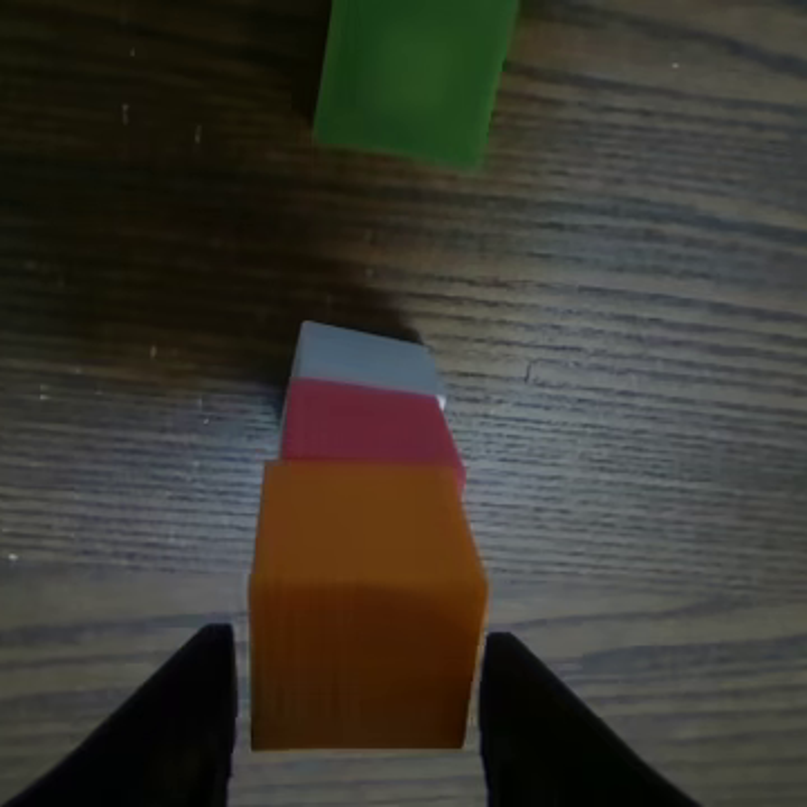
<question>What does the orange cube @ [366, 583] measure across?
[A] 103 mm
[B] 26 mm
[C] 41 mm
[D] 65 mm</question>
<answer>B</answer>
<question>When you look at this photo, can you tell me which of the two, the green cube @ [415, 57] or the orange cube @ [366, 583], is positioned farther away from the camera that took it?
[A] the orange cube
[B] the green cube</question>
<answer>B</answer>
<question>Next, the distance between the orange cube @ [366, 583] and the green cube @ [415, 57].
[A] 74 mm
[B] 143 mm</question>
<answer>A</answer>
